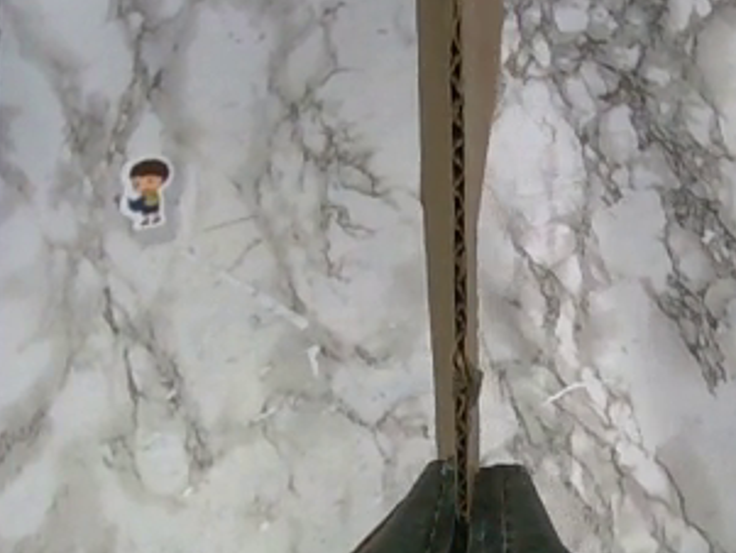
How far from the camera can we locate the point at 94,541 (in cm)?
49.4

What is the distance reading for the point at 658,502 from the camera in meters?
0.448

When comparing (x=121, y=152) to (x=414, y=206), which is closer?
(x=414, y=206)

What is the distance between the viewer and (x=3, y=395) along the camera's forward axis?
1.782ft

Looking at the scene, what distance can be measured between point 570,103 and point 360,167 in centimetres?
12.9

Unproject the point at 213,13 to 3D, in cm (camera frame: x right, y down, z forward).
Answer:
(-9.5, -16.5, 64.8)

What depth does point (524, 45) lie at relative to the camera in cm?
59.4

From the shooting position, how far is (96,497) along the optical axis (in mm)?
505

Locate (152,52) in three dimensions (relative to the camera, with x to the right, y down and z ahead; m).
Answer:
(-0.131, -0.138, 0.641)

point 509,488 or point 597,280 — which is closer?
point 509,488

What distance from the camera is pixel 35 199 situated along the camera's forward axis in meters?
0.602

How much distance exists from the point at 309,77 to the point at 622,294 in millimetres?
238

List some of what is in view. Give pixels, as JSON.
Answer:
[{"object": "sheet", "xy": [456, 89]}]

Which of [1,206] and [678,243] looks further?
[1,206]

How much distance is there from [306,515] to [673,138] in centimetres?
29.3

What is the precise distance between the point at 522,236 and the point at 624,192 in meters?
0.064

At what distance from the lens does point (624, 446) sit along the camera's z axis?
465mm

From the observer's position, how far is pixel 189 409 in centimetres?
51.9
